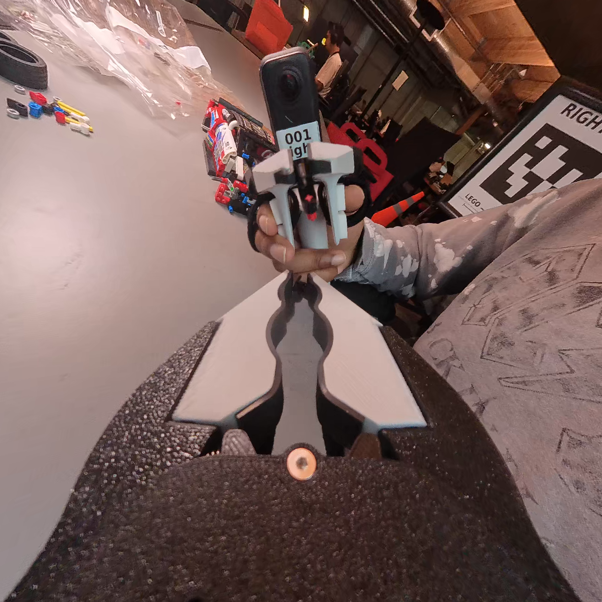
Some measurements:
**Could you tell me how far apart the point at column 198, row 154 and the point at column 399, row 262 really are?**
Approximately 349 mm

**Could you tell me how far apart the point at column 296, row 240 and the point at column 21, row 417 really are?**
Approximately 200 mm

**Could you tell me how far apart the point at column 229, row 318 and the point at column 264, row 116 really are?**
Approximately 788 mm

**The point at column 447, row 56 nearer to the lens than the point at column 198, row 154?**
No

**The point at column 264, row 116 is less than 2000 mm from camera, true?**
Yes

